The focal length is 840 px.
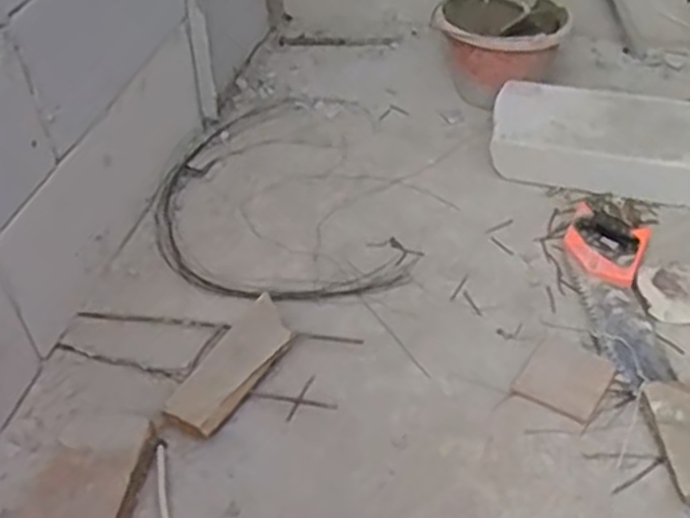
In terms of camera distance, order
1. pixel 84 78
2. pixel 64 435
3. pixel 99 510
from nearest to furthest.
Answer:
pixel 99 510, pixel 64 435, pixel 84 78

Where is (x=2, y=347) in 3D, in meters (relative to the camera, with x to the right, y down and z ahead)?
(-0.409, 0.105, 1.028)

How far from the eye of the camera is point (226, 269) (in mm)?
1235

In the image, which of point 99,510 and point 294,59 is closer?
point 99,510

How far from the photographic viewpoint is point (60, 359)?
113.0 cm

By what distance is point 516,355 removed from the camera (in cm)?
106.2

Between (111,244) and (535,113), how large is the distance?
678 millimetres

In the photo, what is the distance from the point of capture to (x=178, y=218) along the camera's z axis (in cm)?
130.2

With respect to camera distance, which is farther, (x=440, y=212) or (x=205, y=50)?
(x=205, y=50)

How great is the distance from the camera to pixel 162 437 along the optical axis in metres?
1.003

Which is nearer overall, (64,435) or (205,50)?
(64,435)

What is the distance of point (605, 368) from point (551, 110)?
0.464 metres

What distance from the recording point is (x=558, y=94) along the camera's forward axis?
1312 mm

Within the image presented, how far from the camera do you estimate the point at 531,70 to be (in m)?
1.408

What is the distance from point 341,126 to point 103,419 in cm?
68.1

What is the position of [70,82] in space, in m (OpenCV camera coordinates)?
(-0.349, -0.225, 1.081)

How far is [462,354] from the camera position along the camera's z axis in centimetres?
106.8

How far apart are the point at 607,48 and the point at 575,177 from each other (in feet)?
1.438

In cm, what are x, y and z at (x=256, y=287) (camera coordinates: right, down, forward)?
(-12.6, 4.0, 120.4)

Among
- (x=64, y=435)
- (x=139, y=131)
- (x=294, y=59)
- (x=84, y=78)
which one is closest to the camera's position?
(x=64, y=435)

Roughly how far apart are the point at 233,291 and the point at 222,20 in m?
0.525

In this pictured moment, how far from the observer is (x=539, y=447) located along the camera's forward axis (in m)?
0.958

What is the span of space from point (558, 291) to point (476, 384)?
195 mm
